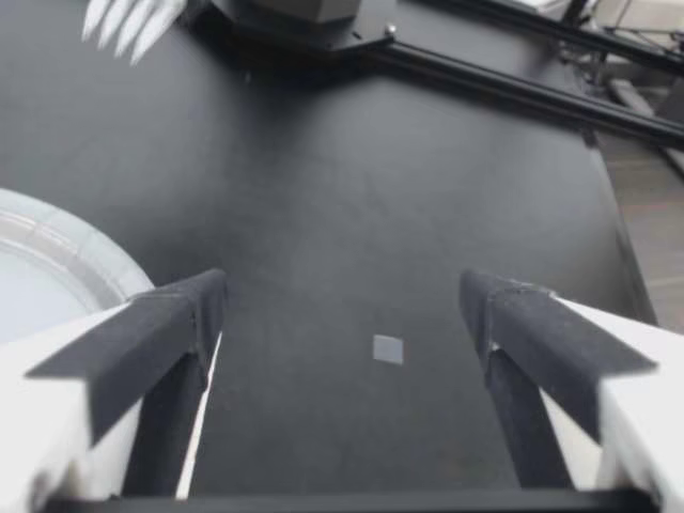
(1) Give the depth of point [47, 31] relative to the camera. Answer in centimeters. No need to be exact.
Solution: Maybe 53 centimeters.
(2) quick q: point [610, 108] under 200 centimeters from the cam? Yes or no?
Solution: Yes
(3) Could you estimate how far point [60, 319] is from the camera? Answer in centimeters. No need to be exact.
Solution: Somewhere near 36 centimeters.
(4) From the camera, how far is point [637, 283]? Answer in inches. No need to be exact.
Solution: 21 inches or so.
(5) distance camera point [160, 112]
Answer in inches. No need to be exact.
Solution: Roughly 20 inches from the viewpoint.
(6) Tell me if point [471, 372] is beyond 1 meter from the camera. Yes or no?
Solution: No
